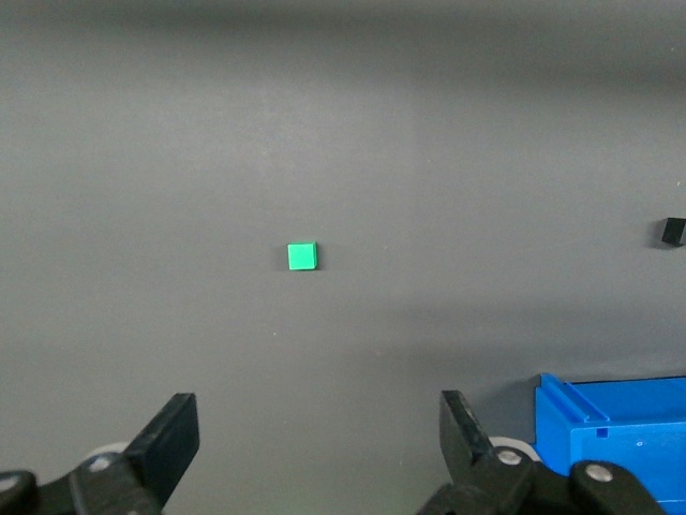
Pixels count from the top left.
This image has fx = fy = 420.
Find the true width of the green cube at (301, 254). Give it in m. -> I'd put it at 0.042 meters.
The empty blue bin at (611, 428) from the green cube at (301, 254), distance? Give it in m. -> approx 0.435 meters
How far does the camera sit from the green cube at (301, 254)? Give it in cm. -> 57.7 centimeters, roughly.
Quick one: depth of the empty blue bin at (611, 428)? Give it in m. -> It's 0.482 meters away.
